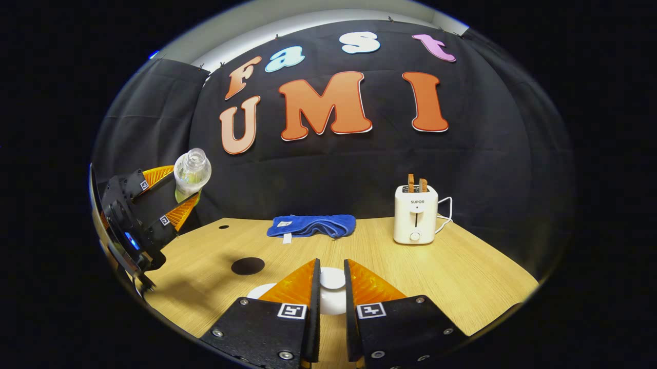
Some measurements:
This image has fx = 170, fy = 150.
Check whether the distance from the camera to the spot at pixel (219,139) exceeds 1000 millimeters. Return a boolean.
false
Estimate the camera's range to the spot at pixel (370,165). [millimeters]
624
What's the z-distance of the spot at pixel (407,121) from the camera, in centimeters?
52
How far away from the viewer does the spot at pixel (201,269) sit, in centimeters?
35
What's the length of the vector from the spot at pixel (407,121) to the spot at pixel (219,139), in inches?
35
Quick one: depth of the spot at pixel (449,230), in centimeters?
49
